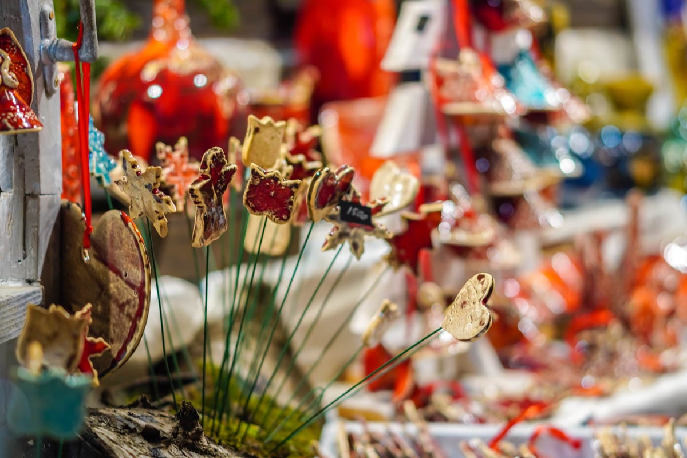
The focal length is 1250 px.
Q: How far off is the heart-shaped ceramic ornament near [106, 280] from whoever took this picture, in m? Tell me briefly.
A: 0.731 m, roughly.
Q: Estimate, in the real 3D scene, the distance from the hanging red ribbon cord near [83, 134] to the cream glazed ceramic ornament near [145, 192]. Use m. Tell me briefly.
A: Best guess: 0.079 m.
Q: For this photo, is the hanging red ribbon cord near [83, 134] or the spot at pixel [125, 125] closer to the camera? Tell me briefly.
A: Looks like the hanging red ribbon cord near [83, 134].
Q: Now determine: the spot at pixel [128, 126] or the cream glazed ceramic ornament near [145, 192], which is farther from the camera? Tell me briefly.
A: I'd go with the spot at pixel [128, 126].
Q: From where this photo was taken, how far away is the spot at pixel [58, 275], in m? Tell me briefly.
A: It's 0.756 m away.
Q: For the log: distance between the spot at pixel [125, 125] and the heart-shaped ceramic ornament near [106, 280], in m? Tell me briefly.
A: Around 0.311 m, point to point.
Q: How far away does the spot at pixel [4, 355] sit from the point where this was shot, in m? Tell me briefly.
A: Roughly 0.717 m.
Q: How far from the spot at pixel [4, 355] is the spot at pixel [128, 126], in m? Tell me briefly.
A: The distance is about 0.339 m.
